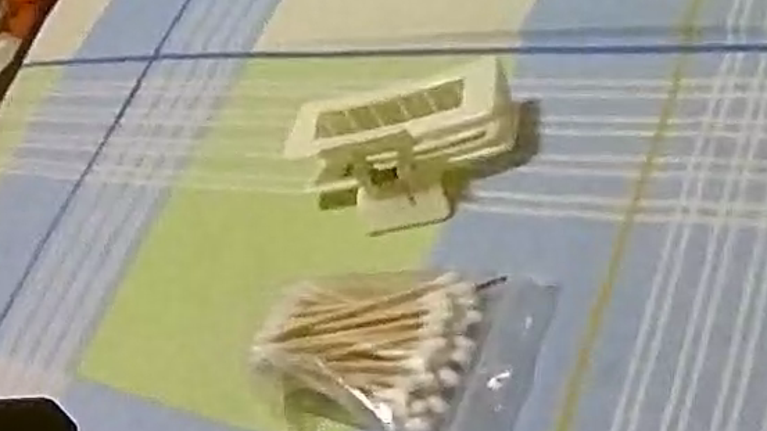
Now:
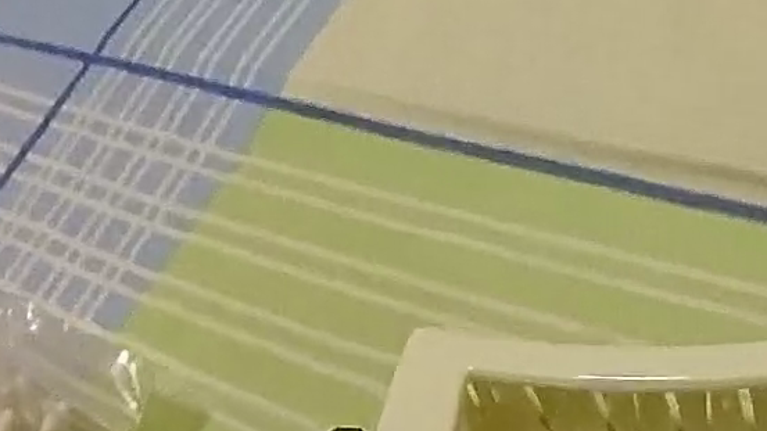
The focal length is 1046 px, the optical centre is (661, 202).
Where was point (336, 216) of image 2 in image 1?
[282, 97]
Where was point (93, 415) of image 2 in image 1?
[175, 192]
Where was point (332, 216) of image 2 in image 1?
[280, 97]
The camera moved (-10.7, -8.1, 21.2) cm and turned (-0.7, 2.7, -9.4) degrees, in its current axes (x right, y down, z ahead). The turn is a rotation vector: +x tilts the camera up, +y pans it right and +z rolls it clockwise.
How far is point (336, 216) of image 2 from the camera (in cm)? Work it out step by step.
Match in image 1: (282, 97)
Lens distortion: too large to triangulate
Depth by eye ~ 21.0 cm
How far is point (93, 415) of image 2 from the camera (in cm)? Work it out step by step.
Match in image 1: (175, 192)
Lens distortion: too large to triangulate
Depth by eye ~ 16.9 cm
